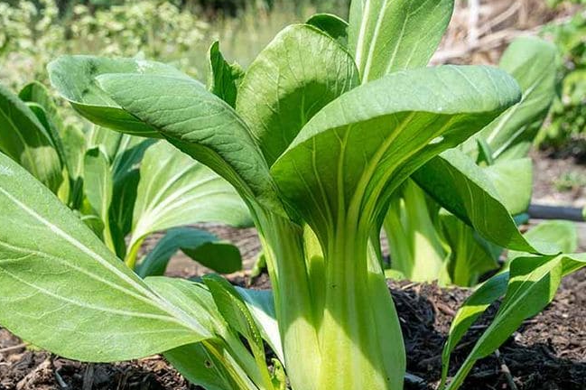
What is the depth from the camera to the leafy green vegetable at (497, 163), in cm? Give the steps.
Edge pixels: (552, 44), (394, 275)
True size across the line of sight: about 22.9 cm
Size in pixels = sqrt((552 - 394)^2 + (275 - 44)^2) = 280 px
Focal length: about 1170 px
Depth = focal length * true size / size in pixels = 1170 * 22.9 / 280 = 95.7 cm
